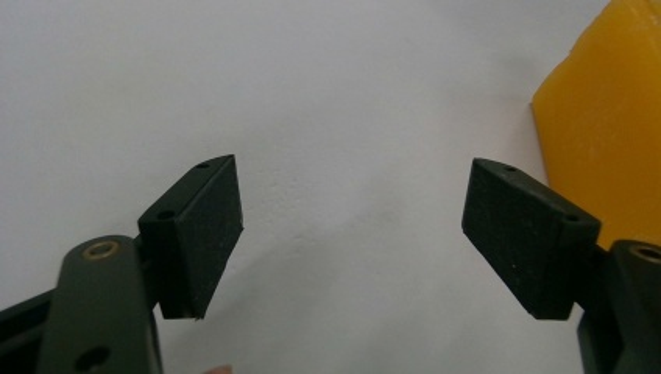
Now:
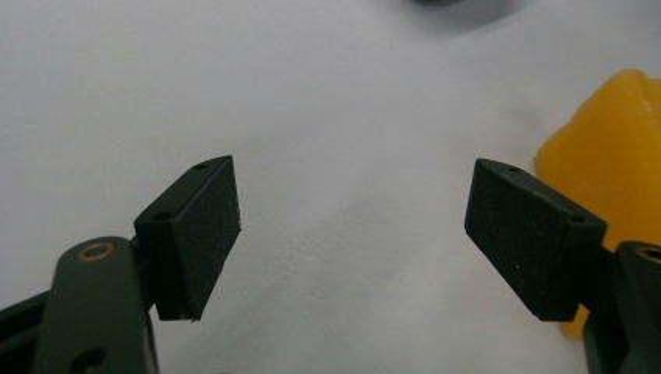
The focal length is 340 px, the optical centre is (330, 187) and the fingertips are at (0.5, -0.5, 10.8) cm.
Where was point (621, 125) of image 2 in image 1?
[626, 44]
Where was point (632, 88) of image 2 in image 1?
[636, 4]
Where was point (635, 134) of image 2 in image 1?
[642, 50]
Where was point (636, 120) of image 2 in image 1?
[643, 35]
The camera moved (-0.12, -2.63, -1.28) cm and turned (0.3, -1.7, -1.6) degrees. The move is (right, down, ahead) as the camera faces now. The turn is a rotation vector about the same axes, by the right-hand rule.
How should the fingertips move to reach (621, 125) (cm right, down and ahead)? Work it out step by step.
Match in image 1: (626, 44)
Lens distortion: small
Without the rotation = (626, 44) rotated by (-0.3, 1.7, 1.6) degrees = (648, 51)
Disparity in y = 51 - 125 = -74 px
Pixels from centre = 51 - 187 = -136 px
Depth = (focal length * move down - pixels from centre * move ahead) / disparity = (340 * (-2.63) - (-136) * (-1.28)) / (-74) = (-894.2 - 174.08) / (-74) = -1068.28 / (-74) = 14.4 cm
Right of the camera ≈ 12.5 cm
Down from the camera ≈ -2.7 cm
From the fingertips = (right, down, depth) - fingertips = (12.5, -2.7, 14.4) - (0.5, -0.5, 10.8) = (12.0, -2.2, 3.6) cm
Between the fingers? no
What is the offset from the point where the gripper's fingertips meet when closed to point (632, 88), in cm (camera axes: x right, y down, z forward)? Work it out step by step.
Match in image 1: (636, 4)
Lens distortion: small
Without the rotation = (636, 4) rotated by (-0.3, 1.7, 1.6) degrees = (659, 10)
Disparity in y = 10 - 88 = -78 px
Pixels from centre = 10 - 187 = -177 px
Depth = (focal length * move down - pixels from centre * move ahead) / disparity = (340 * (-2.63) - (-177) * (-1.28)) / (-78) = (-894.2 - 226.56) / (-78) = -1120.76 / (-78) = 14.4 cm
Right of the camera ≈ 12.9 cm
Down from the camera ≈ -4.3 cm
From the fingertips = (right, down, depth) - fingertips = (12.9, -4.3, 14.4) - (0.5, -0.5, 10.8) = (12.4, -3.8, 3.6) cm
Between the fingers? no
